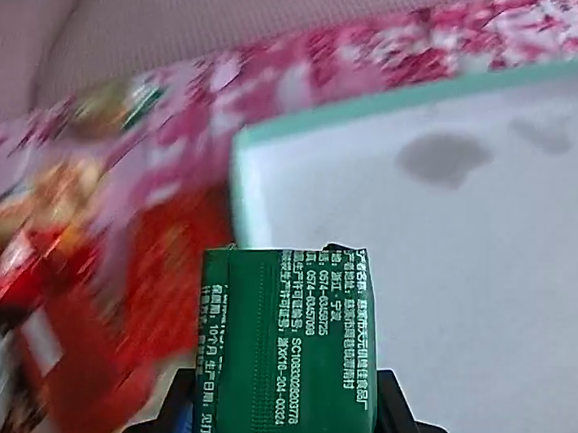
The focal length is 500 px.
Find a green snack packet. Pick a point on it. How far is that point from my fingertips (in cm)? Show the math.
Where the fingertips would meet: pixel (283, 388), depth ≈ 12.9 cm
Green snack packet: pixel (285, 406), depth ≈ 10.0 cm
Forward = object depth − fingertip depth = 10.0 − 12.9 = -2.9 cm
Right of the fingertips ≈ 0.0 cm
Down from the fingertips ≈ -0.4 cm
Total distance = √(forward² + right² + down²) = √((-2.9)² + 0.0² + (-0.4)²) = 2.9 cm
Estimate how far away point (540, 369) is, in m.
0.188
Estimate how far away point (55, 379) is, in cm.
19.2
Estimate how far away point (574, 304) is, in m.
0.201
